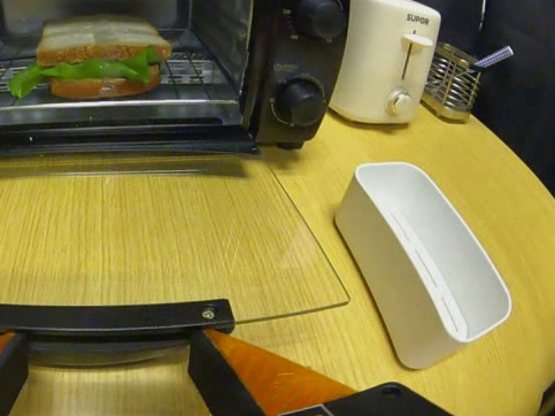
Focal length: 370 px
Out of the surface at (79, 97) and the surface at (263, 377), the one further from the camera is the surface at (79, 97).
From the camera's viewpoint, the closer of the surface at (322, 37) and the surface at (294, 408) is the surface at (294, 408).
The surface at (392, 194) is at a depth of 25.9 centimeters.
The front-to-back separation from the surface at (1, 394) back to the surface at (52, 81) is 12.1 centimeters.
